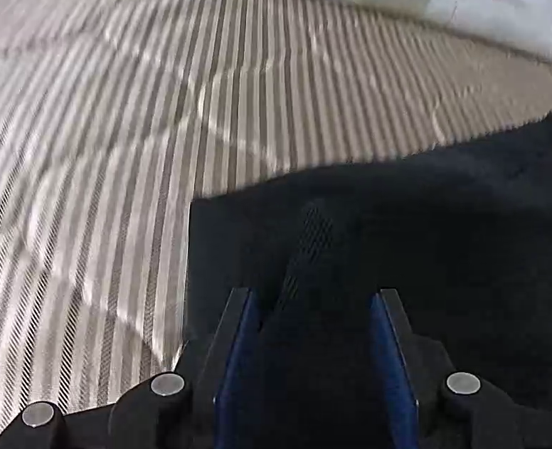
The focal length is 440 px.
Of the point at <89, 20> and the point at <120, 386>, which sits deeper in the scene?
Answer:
point at <89, 20>
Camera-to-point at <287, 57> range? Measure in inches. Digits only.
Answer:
11.2
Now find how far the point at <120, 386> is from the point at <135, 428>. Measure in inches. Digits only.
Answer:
3.8
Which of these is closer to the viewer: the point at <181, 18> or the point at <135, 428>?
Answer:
point at <135, 428>
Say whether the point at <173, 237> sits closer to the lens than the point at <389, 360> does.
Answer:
nope
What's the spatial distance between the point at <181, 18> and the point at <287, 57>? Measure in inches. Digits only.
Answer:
3.3
